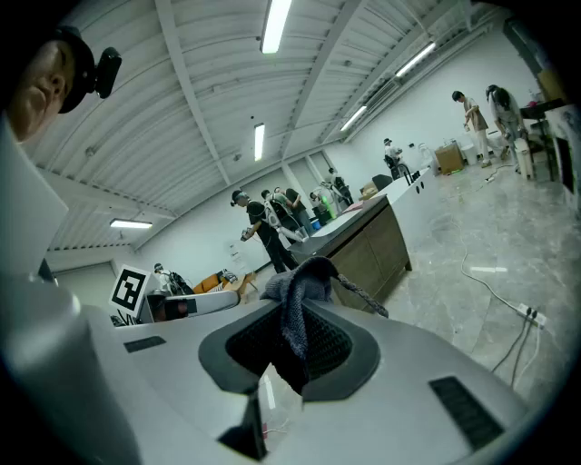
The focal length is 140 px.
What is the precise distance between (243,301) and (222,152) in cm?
313.7

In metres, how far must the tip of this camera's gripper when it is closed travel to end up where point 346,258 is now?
0.756

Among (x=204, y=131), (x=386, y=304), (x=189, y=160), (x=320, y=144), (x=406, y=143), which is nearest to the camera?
(x=386, y=304)

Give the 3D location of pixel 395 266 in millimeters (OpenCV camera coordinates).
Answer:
(835, 291, 925)

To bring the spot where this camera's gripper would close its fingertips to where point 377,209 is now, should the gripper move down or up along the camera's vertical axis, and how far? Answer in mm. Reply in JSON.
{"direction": "up", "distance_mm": 201}

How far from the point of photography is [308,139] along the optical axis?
4.084 metres

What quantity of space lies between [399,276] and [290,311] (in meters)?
1.443

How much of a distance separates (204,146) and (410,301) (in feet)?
11.332

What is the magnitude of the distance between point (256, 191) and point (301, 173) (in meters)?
1.687

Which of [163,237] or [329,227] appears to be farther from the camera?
[163,237]

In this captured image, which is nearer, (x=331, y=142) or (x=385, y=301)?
(x=385, y=301)

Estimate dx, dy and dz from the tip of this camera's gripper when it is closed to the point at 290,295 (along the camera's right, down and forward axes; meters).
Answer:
(0.007, -0.004, -0.009)

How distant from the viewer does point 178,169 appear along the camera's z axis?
2080 millimetres

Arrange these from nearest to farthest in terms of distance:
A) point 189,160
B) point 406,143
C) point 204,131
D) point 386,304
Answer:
point 386,304 < point 204,131 < point 189,160 < point 406,143

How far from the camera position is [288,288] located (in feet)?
0.325

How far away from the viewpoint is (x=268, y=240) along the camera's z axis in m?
2.114

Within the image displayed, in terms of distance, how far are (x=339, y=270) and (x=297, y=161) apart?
4.612 m

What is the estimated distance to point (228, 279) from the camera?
3262mm

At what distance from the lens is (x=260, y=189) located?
4.231 meters

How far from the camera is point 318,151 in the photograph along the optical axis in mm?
4595

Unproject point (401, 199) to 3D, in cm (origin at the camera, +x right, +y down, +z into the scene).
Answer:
(123.5, -34.2, 126.9)

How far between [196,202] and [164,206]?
89.4 cm

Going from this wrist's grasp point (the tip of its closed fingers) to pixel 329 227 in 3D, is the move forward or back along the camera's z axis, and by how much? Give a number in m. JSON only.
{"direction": "forward", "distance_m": 0.906}

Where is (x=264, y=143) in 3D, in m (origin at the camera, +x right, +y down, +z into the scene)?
(-0.651, -2.184, 3.086)

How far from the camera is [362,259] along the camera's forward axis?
2.675 ft

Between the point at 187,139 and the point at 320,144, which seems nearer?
the point at 187,139

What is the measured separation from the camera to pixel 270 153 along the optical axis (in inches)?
148.90
